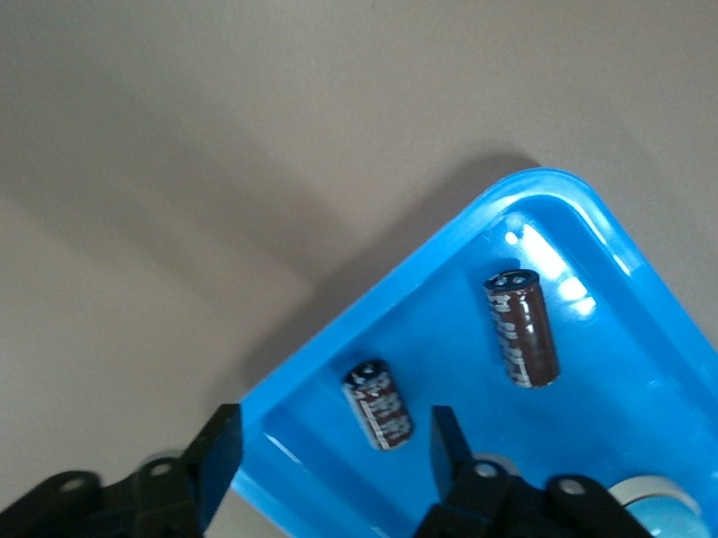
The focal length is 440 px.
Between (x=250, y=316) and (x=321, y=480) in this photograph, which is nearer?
(x=250, y=316)

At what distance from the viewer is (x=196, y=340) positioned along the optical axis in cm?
27.2

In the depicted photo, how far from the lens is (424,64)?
22.1cm

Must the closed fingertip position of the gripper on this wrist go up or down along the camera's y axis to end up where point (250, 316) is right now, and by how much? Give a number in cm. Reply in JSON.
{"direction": "up", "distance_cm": 3.6}

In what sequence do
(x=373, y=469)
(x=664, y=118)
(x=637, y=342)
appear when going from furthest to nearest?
(x=373, y=469) → (x=637, y=342) → (x=664, y=118)

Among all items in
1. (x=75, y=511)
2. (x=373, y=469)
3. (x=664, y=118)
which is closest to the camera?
(x=75, y=511)

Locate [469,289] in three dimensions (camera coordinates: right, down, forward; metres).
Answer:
(0.062, 0.009, 0.254)

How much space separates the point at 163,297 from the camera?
0.264 metres

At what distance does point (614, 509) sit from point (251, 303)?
0.211 metres

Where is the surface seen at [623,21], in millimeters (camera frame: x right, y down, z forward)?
(129, -125, 213)

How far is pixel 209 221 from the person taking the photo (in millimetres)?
249

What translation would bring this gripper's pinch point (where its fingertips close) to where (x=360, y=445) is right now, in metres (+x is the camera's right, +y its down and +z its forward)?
(0.009, 0.052, 0.124)

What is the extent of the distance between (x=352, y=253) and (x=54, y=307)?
0.620 feet

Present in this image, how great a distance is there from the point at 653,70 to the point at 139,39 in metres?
0.263

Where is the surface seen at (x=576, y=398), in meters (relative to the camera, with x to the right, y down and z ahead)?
(0.135, 0.079, 0.273)

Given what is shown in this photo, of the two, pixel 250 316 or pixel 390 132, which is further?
pixel 250 316

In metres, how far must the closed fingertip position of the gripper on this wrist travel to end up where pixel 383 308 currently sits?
0.079

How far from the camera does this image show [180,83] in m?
0.227

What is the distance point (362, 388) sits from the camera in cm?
24.6

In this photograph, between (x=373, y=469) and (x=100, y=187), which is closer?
(x=100, y=187)

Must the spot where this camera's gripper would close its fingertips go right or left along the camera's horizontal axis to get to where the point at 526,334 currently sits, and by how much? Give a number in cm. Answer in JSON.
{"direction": "right", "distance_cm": 9.7}

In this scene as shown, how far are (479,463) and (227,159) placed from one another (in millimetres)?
198

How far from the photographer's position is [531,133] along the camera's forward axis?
23.1cm

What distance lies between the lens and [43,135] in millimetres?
236

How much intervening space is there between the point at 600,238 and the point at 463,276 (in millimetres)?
73

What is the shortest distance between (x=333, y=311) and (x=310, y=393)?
0.058 m

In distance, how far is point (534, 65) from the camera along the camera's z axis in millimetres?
220
